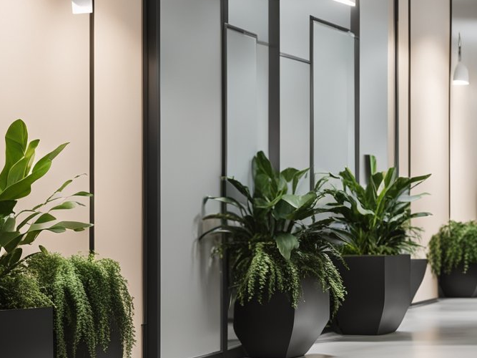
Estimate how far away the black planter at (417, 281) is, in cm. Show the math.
Edge pixels: (412, 258), (411, 304)
Physical size ≈ 41.2 cm
Apparent size = √((412 - 411)² + (304 - 258)²) = 46 px
Focal length ≈ 1090 px
Depth = focal length × physical size / apparent size = 1090 × 41.2 / 46 = 976.3 cm
